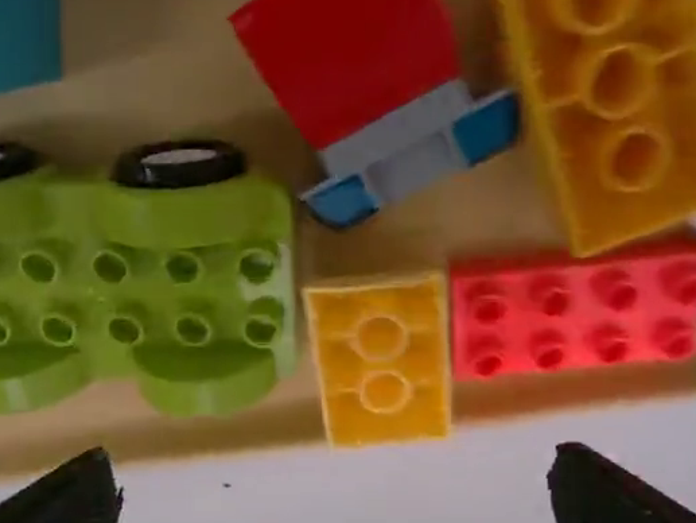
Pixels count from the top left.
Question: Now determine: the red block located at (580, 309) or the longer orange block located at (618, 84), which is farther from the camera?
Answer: the red block

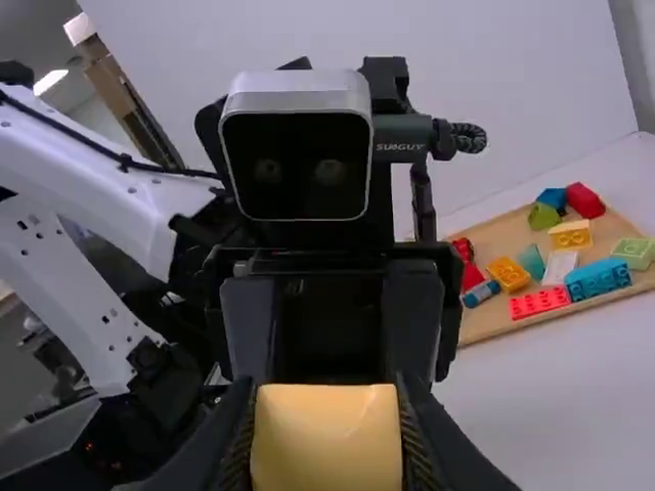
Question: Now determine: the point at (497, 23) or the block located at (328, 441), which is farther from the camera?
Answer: the point at (497, 23)

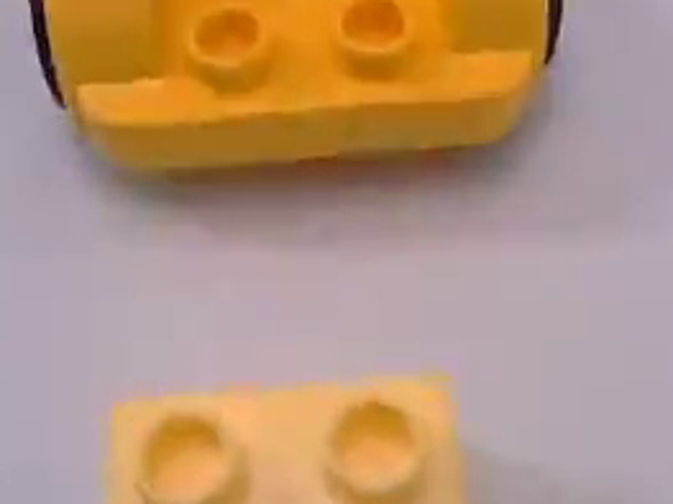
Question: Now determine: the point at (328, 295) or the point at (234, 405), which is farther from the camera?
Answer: the point at (328, 295)

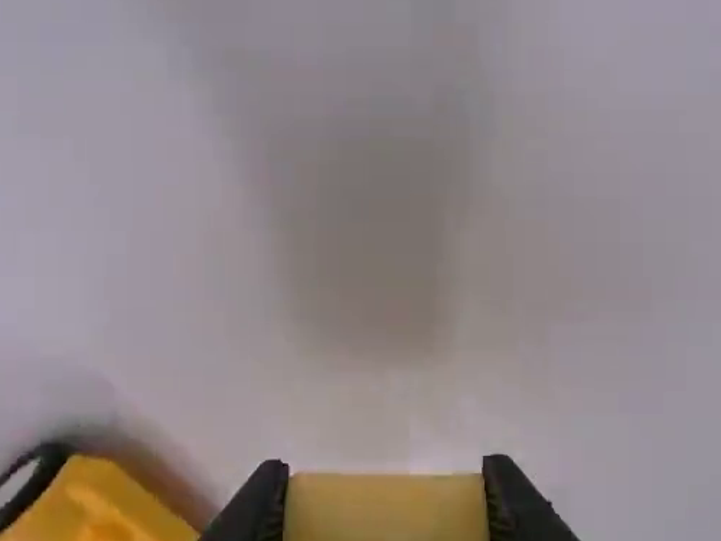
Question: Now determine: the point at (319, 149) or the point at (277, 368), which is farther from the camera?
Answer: the point at (277, 368)

